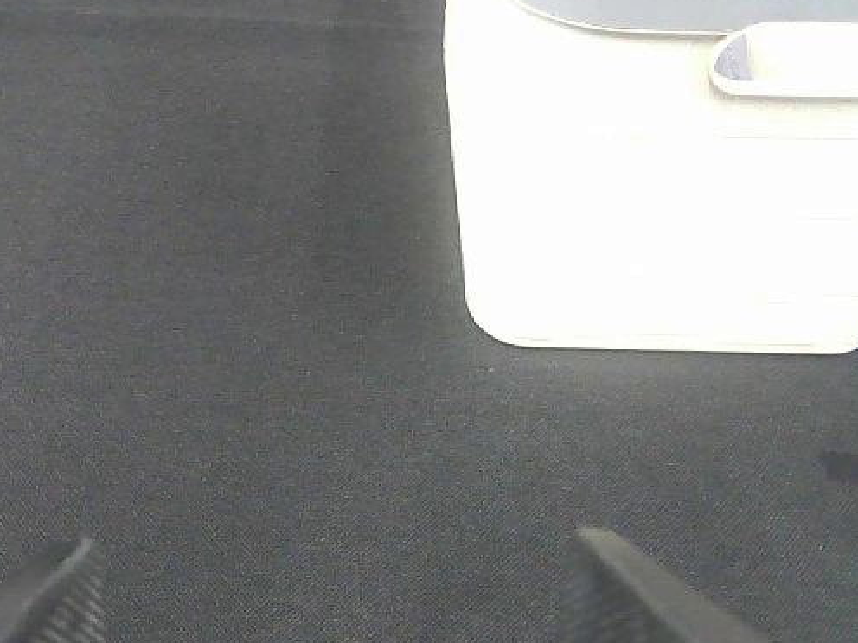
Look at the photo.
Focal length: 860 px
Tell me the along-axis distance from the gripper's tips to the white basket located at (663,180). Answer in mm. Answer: Around 268 mm to go.
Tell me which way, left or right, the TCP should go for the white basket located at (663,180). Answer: I'd say right.
